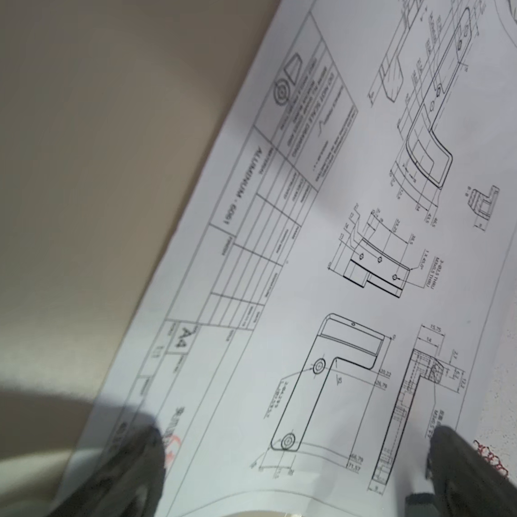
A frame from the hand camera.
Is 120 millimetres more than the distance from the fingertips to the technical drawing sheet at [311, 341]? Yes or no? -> Yes.
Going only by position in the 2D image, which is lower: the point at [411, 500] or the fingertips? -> The point at [411, 500].
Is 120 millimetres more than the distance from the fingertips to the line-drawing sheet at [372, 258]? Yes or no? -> Yes.
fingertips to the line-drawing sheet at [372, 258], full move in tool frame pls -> Right: 38 millimetres / up: 25 millimetres / forward: 76 millimetres.
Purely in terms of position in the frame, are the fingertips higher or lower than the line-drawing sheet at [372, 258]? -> Lower.
